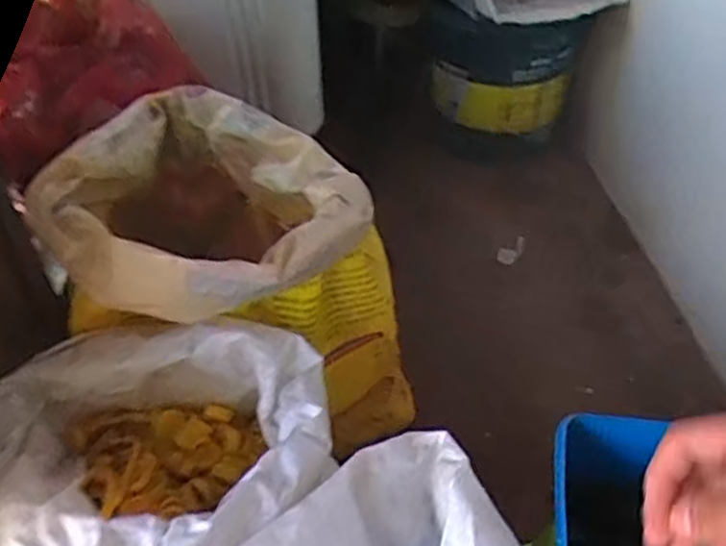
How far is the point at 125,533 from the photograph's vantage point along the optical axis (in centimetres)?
57.4

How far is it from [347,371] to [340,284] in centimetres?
10.9

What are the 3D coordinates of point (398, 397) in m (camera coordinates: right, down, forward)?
(0.046, 0.165, 0.969)

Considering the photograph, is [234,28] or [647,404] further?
[647,404]

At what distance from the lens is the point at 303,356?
0.711 meters

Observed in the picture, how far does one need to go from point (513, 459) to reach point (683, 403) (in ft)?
2.072

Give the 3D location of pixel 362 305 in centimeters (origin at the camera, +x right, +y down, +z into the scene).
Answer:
(-0.1, 3.6, 81.5)

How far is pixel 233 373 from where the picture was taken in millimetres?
743

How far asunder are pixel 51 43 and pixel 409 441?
0.616 m

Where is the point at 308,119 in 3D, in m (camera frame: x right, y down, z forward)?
(-0.101, -0.285, 1.362)

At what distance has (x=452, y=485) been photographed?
603mm

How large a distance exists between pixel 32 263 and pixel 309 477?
0.464 m

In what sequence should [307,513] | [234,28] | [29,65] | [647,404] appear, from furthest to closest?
[647,404], [234,28], [29,65], [307,513]

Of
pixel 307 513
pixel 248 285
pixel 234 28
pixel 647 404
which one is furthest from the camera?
pixel 647 404

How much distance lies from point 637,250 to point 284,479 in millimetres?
895

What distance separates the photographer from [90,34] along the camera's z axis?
86.6cm

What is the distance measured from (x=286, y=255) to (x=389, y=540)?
0.891ft

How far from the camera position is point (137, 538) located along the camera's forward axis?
0.572m

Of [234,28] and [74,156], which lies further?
[234,28]

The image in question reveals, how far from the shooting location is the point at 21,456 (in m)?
0.684

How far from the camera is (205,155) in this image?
878 millimetres

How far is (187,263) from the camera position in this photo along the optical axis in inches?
25.57

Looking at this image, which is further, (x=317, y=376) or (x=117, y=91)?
(x=117, y=91)
